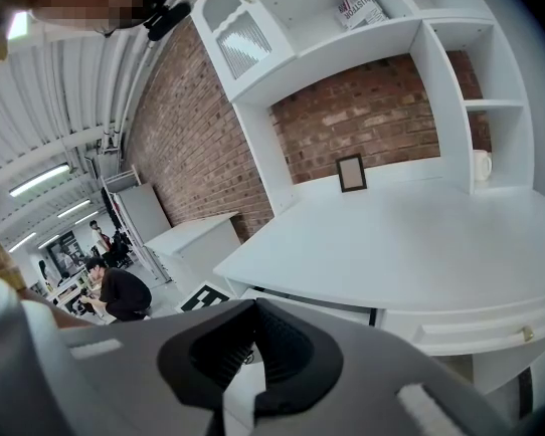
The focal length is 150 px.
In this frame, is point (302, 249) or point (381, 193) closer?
point (302, 249)

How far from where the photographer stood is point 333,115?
59.9 cm

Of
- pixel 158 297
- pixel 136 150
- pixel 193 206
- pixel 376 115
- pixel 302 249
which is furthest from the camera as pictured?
pixel 136 150

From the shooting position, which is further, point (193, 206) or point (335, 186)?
point (193, 206)

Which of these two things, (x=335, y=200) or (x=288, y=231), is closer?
(x=288, y=231)

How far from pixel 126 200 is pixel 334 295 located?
2.418m

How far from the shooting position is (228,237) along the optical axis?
1070mm

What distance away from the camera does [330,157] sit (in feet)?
2.282

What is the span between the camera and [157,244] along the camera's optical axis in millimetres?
1106

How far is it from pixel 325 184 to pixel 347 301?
58.3 cm

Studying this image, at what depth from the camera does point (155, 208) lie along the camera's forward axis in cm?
181.9

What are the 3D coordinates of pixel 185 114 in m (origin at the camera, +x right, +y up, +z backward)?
(-0.699, 0.878, -0.992)

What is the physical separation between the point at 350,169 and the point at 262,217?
0.659 m

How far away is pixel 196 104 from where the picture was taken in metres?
0.905

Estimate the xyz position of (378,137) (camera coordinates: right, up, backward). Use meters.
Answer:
(0.464, 0.347, -0.551)

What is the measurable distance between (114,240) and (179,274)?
4145 millimetres

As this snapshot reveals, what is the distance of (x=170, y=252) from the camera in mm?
740

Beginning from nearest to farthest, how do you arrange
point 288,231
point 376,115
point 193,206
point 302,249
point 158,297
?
point 302,249 → point 288,231 → point 376,115 → point 193,206 → point 158,297

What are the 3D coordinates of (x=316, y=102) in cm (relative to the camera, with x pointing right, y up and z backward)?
(21.4, 53.3, -60.5)

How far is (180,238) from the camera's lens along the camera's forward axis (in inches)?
38.68

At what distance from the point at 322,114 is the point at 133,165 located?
2968 mm

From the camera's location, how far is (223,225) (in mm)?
1043

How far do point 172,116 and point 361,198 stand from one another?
1.609m
